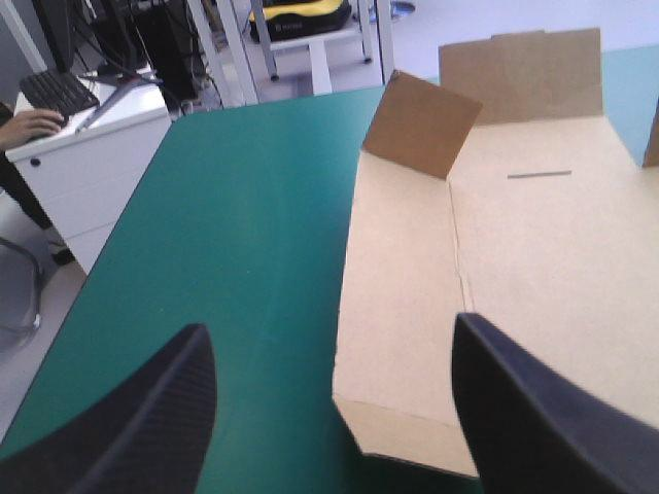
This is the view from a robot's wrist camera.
<question>The surface at (107, 284) and the surface at (141, 324): distance? No need to be exact.</question>
<answer>approx. 71 mm</answer>
<question>Between the surface at (34, 243) and the surface at (367, 253), which is further from where the shot was taken?</question>
<answer>the surface at (34, 243)</answer>
<question>In this picture, how far from the camera is the surface at (304, 104)? No need to be exact.</question>
<answer>approx. 710 mm</answer>
<question>does the camera sit more than 300 mm from the surface at (484, 257)</question>
<answer>yep</answer>
<question>quick q: the surface at (141, 324) under 210 mm from the cam?</question>
<answer>nope</answer>
<question>Where along the depth axis is the surface at (107, 284), counting from the camera? No need to be exact.</question>
<answer>approx. 472 mm</answer>
